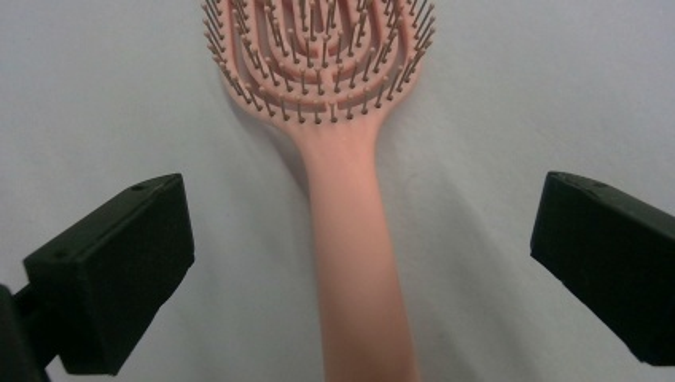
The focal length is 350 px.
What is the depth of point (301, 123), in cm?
10.7
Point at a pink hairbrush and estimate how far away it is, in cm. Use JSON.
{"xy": [317, 59], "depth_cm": 9.3}
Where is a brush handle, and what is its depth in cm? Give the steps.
Pixel: (368, 352)
Opposite edges: (317, 260), (392, 251)
Apparent size = sqrt((392 - 317)**2 + (260 - 251)**2) = 76 px
Actual size ~ 1.9 cm
Depth = focal length * actual size / apparent size = 350 * 1.9 / 76 = 8.8 cm
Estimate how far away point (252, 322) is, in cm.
11.9
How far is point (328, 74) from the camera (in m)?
0.092
